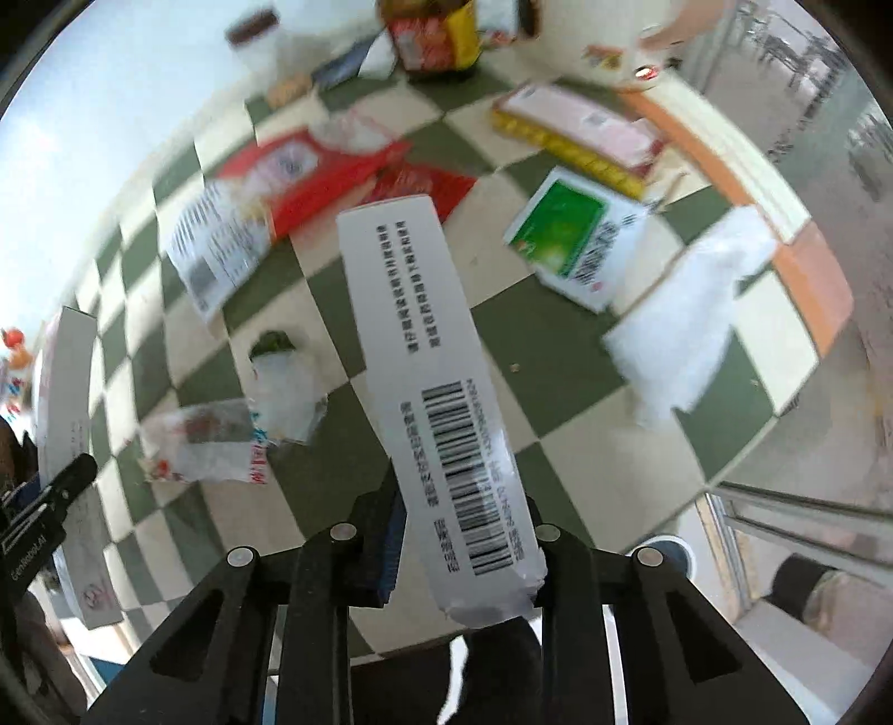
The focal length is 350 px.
Measured across, the medicine box comes to 25 mm.
The depth of the medicine box is 72 mm.
